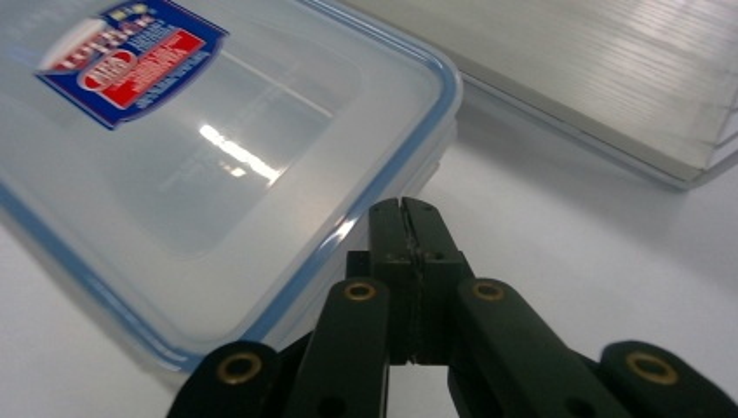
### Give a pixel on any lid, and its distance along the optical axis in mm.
(216, 157), 112 mm

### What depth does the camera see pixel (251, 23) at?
137 mm

